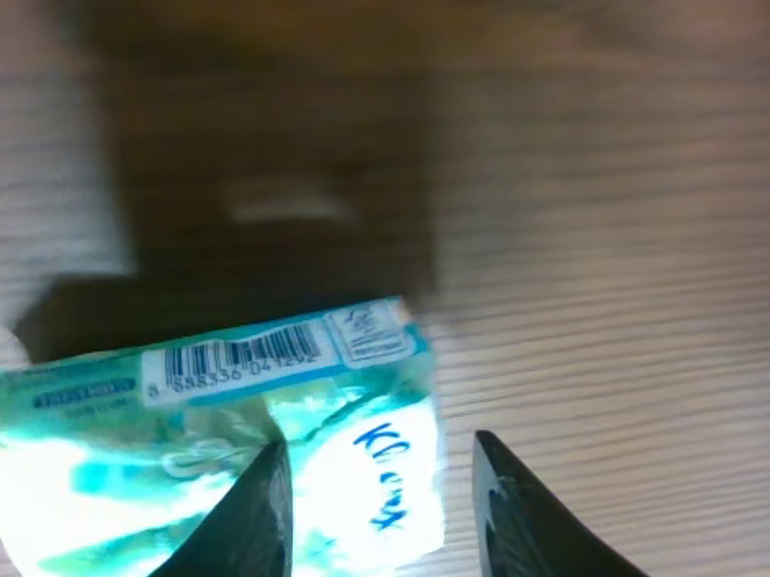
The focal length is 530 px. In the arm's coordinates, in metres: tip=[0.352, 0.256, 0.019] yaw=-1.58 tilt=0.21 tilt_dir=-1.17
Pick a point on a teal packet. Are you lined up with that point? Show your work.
Teal packet: pixel (121, 433)
Spot straight below the gripper: (367, 480)
Gap right in the image ≈ -0.039 m
Gap up in the image ≈ 0.016 m
Image right, in the arm's axes = (cos(yaw), sin(yaw)) = (cos(-1.58), sin(-1.58)) = (-0.009, -1.000)
Image up, in the arm's axes = (-sin(yaw), cos(yaw)) = (1.000, -0.009)
Move = gap right × image right + gap up × image up = -0.039 × (-0.009, -1.000) + 0.016 × (1.000, -0.009) = (0.016, 0.039) m
Target = tip + move = (0.352, 0.256) + (0.016, 0.039) = (0.368, 0.295) m
Distance to move = √(0.016² + 0.039²) = 0.042 m
Lined up (within 0.02 m)? 0.042 ≥ 0.02, so no
